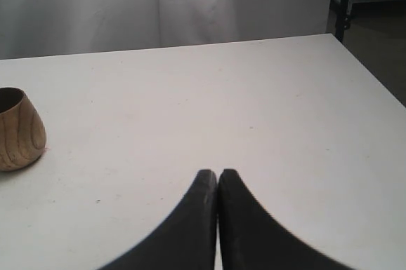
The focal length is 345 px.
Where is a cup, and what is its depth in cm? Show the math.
Position in the image: (12, 140)
Endpoints: (17, 88), (17, 170)
Apparent size = 170 - 88 = 82 px
Physical size ~ 9.1 cm
Distance = focal length * physical size / apparent size = 345 * 9.1 / 82 = 38.3 cm
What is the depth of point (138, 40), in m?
0.87
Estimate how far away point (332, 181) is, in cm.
36.4
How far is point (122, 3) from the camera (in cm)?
82.1
